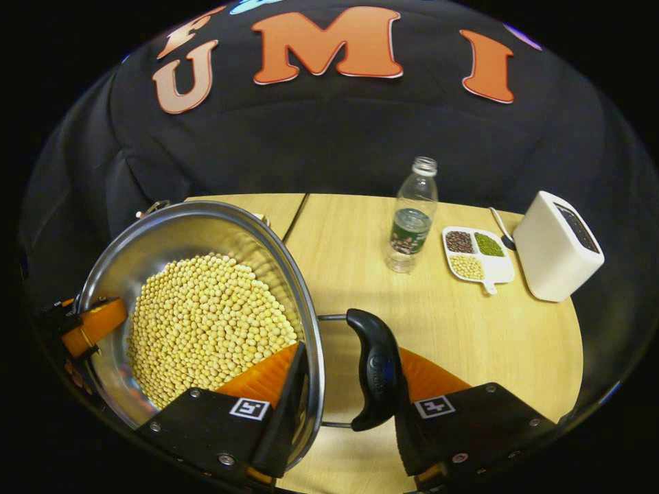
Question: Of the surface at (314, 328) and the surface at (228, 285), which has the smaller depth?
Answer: the surface at (314, 328)

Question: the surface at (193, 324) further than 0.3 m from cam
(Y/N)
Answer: N

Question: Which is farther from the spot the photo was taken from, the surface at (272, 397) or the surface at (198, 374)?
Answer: the surface at (198, 374)

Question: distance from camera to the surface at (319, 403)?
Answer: 0.081 m

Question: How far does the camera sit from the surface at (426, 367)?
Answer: 0.092 m

